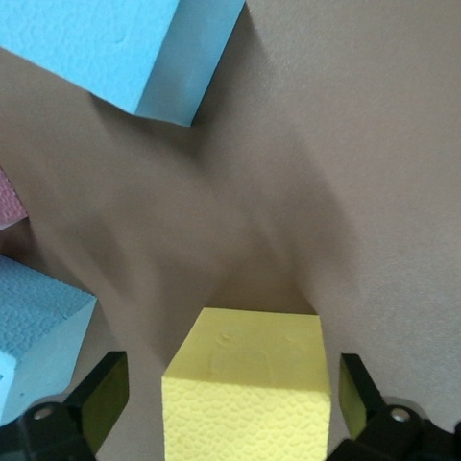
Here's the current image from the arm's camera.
Would a hand coming straight in from the right edge of the frame pass the light blue block at (145, 55)'s horizontal position before reaching the yellow block at (246, 388)'s?
Answer:
no
In the camera image, which one lacks the other on its right side: the light blue block at (145, 55) or the yellow block at (246, 388)?
Answer:
the yellow block
Cropping away the upper part of the picture bit by bit, which of the light blue block at (145, 55) or the yellow block at (246, 388) is the last to remain?
Answer:
the yellow block
